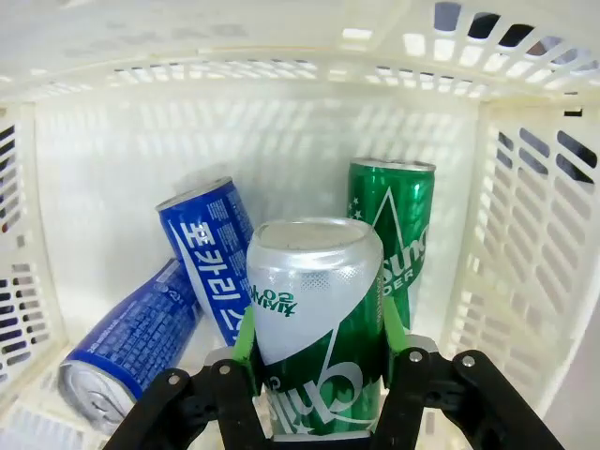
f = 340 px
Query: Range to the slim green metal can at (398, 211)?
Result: I'd estimate 18.3 cm.
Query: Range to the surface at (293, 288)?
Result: I'd estimate 10.4 cm.
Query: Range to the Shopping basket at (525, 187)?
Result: I'd estimate 16.3 cm.
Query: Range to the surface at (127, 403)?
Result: I'd estimate 12.8 cm.
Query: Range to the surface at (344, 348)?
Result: I'd estimate 10.8 cm.
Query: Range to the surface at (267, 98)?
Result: I'd estimate 20.9 cm.
